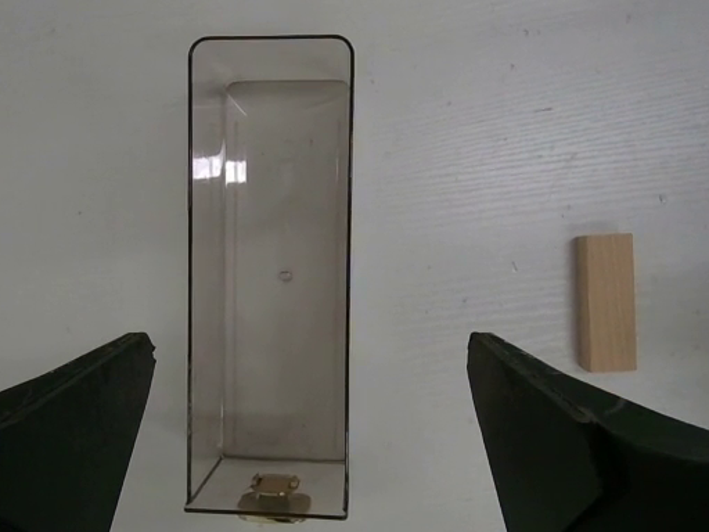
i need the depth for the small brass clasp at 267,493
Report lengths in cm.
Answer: 27.2 cm
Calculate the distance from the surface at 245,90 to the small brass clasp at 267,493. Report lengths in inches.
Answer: 8.7 in
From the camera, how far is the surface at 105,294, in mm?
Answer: 315 mm
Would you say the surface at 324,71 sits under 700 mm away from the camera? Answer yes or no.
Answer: yes
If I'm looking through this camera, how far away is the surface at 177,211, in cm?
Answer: 31.4 cm
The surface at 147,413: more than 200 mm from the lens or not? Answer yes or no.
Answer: yes
